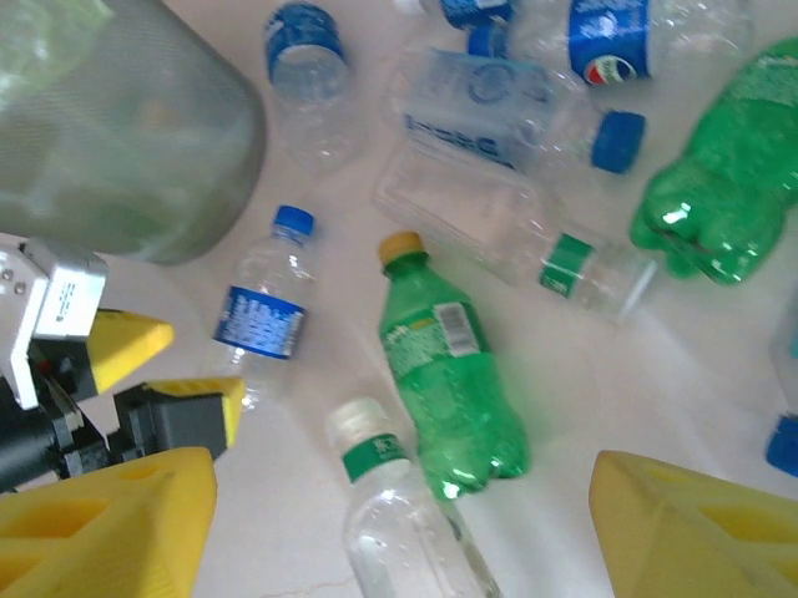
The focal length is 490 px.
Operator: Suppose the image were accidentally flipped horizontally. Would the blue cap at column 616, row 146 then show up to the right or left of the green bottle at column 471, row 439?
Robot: left
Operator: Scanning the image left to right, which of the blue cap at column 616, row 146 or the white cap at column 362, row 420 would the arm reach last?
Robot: the blue cap
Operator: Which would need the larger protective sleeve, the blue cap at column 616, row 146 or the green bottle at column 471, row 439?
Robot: the green bottle
